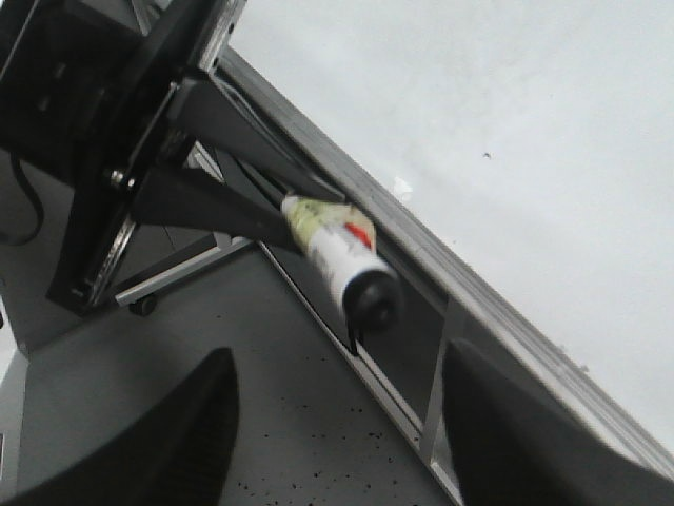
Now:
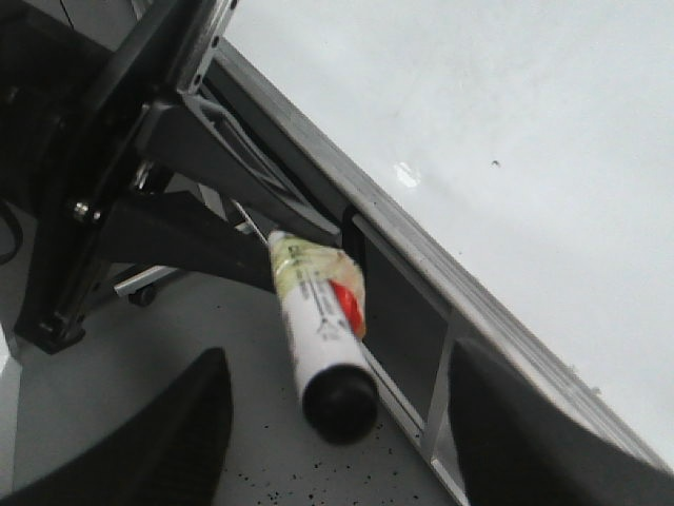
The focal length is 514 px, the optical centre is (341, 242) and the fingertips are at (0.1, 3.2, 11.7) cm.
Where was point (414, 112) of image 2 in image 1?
[409, 109]
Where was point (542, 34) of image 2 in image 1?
[529, 33]
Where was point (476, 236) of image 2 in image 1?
[469, 226]
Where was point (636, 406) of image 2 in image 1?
[622, 382]
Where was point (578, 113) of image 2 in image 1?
[564, 106]
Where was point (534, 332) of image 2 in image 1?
[525, 315]
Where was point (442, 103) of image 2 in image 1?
[436, 100]
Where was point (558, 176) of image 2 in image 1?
[546, 166]
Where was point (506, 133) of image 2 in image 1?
[496, 126]
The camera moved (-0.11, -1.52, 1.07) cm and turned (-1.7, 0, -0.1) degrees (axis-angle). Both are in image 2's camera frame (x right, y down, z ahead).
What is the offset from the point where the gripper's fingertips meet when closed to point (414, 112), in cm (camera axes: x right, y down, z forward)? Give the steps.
Match in image 1: (409, 109)
Lens distortion: small
Without the rotation = (409, 109) rotated by (1.7, 0, 0.1) degrees = (410, 93)
Disparity in y = 93 - 112 = -19 px
Pixels from centre = 93 - 242 = -149 px
Depth = (focal length · move down - pixels from centre · move ahead) / disparity = (514 · (-1.52) - (-149) · 1.07) / (-19) = (-781.28 - (-159.43)) / (-19) = -621.85 / (-19) = 32.7 cm
Right of the camera = (x - centre x) · depth / focal length = (414 - 341) · 32.7 / 514 = 4.6 cm
Down from the camera = (y - centre y) · depth / focal length = (112 - 242) · 32.7 / 514 = -8.3 cm
Offset = (right, down, depth) - fingertips = (4.6, -8.3, 32.7) - (0.1, 3.2, 11.7) = (4.5, -11.5, 21.0) cm
Between the fingers? no
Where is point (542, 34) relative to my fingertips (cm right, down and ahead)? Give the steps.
Match in image 1: (529, 33)
Lens distortion: small
Without the rotation = (529, 33) rotated by (1.7, 0, 0.1) degrees = (532, 15)
Disparity in y = 15 - 34 = -19 px
Pixels from centre = 15 - 242 = -227 px
Depth = (focal length · move down - pixels from centre · move ahead) / disparity = (514 · (-1.52) - (-227) · 1.07) / (-19) = (-781.28 - (-242.89)) / (-19) = -538.39 / (-19) = 28.3 cm
Right of the camera ≈ 11.0 cm
Down from the camera ≈ -11.3 cm
Offset = (right, down, depth) - fingertips = (11.0, -11.3, 28.3) - (0.1, 3.2, 11.7) = (10.9, -14.5, 16.6) cm
Between the fingers? no
